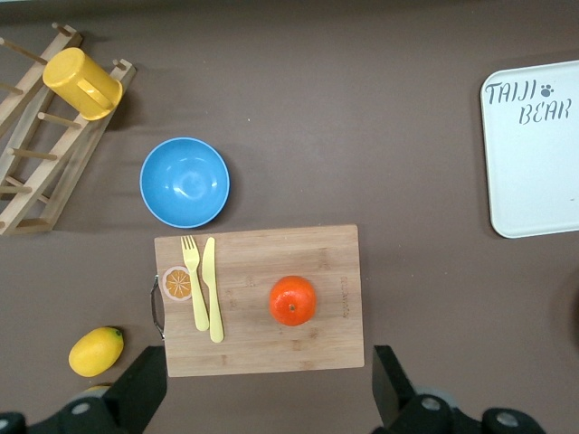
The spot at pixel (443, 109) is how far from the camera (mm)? 559
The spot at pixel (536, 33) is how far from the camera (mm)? 548
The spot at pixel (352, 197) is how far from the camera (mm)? 572
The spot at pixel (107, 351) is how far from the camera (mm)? 547
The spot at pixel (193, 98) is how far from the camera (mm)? 565
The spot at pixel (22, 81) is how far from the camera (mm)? 508
